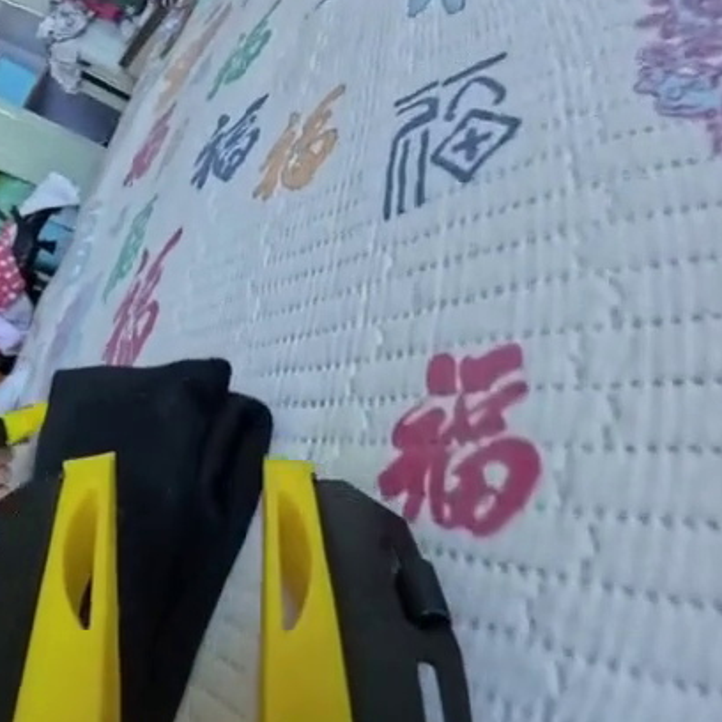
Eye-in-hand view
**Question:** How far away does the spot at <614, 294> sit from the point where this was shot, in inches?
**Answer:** ~4.4 inches

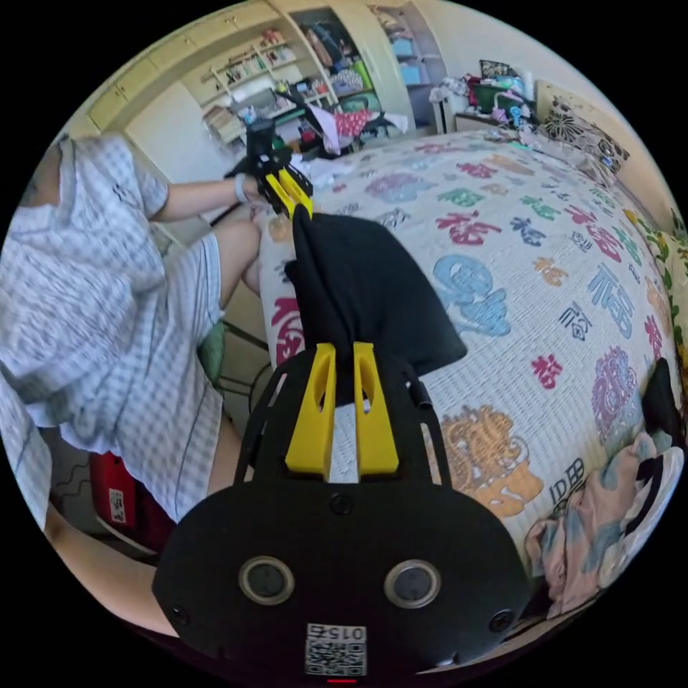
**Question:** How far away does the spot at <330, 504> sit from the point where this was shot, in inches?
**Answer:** ~1.7 inches

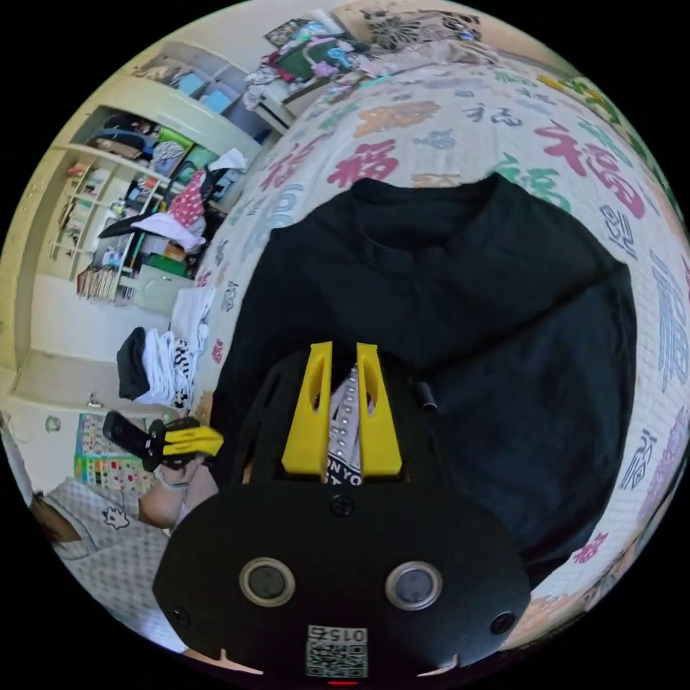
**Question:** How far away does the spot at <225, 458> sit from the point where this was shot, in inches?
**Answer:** ~11.1 inches

